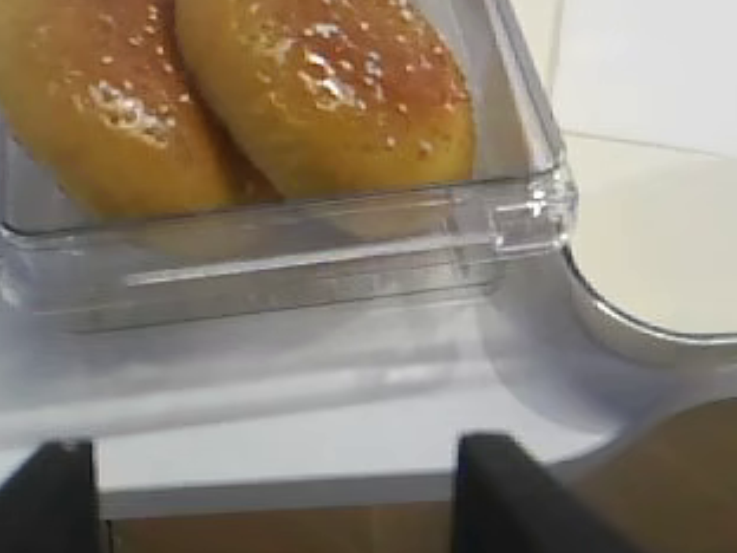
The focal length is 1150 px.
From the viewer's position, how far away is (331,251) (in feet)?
0.90

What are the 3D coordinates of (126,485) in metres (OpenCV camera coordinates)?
(-0.060, 0.052, 0.281)

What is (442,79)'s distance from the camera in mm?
281

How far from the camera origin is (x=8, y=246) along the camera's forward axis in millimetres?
259

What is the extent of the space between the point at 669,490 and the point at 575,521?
112.9cm

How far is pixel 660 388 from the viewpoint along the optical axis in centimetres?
30.3

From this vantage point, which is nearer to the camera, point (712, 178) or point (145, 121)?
point (145, 121)

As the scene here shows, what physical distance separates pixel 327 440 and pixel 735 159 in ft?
0.52

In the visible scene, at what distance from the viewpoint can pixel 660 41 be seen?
390 mm

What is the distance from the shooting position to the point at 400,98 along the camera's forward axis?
0.27 metres

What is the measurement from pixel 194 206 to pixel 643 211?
141 millimetres

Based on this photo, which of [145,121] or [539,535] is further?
[145,121]

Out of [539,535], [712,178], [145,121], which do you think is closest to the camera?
[539,535]

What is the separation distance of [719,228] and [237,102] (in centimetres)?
15.5

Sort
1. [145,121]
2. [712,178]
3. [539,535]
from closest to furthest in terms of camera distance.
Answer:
1. [539,535]
2. [145,121]
3. [712,178]

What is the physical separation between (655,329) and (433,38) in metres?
0.09

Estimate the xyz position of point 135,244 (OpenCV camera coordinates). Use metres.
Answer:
(-0.054, -0.008, 0.267)

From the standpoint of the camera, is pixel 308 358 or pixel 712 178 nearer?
pixel 308 358

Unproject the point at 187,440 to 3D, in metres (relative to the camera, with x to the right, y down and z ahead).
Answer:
(-0.046, 0.042, 0.291)

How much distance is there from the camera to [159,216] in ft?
0.87

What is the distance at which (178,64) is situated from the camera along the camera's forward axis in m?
0.28

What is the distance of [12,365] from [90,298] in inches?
1.64

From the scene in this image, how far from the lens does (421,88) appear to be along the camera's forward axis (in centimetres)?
27.5
